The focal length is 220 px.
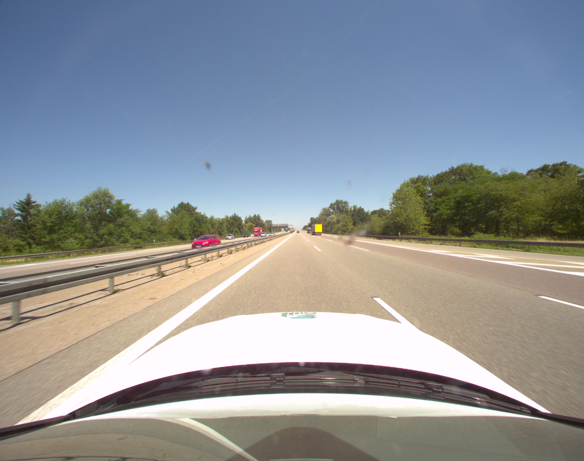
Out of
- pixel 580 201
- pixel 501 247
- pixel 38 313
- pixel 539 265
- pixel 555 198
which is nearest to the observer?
pixel 38 313

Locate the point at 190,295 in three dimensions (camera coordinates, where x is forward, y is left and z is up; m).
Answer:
(5.31, 2.58, -1.59)

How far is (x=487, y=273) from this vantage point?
7.66m

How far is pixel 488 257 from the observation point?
11825 mm

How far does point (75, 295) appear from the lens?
5708 millimetres

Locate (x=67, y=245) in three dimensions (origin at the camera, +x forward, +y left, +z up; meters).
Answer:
(28.60, 29.99, -2.06)

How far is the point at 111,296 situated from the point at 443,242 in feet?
96.2

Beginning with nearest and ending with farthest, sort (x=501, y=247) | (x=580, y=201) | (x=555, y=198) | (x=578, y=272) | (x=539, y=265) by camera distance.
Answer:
1. (x=578, y=272)
2. (x=539, y=265)
3. (x=501, y=247)
4. (x=580, y=201)
5. (x=555, y=198)

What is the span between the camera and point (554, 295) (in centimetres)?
494

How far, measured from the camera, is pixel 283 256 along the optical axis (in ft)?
43.1

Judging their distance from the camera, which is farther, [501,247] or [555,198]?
[555,198]

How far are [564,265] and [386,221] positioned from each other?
3486cm

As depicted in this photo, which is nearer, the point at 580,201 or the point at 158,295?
the point at 158,295

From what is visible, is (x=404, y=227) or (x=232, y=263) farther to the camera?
(x=404, y=227)

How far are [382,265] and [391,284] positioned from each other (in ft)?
11.2

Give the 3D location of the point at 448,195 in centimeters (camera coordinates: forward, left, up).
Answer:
(4701, -3275, 706)

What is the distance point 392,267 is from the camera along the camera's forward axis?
352 inches

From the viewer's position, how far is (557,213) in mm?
34368

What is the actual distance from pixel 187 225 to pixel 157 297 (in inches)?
2463

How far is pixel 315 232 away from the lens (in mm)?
77992

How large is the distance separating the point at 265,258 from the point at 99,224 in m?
35.1

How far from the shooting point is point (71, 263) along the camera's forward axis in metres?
15.4

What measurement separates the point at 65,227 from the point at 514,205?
65.1 meters
